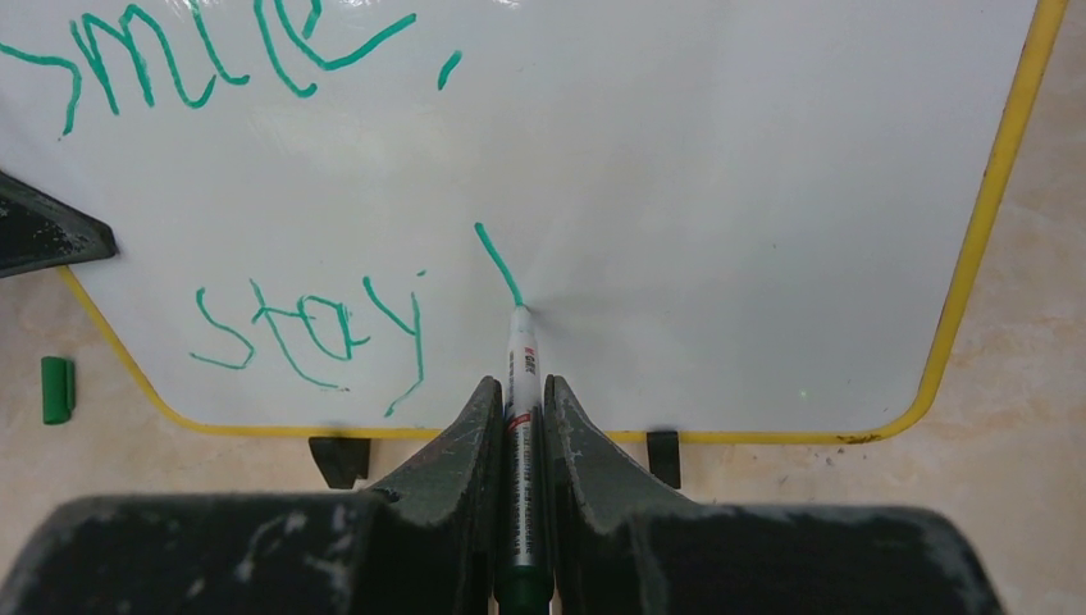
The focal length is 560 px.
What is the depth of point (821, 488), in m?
0.244
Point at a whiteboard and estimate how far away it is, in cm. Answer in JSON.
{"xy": [711, 156], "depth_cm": 17.7}
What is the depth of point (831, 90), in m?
0.163
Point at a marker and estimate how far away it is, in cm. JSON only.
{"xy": [521, 579], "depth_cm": 8.6}
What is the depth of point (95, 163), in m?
0.200
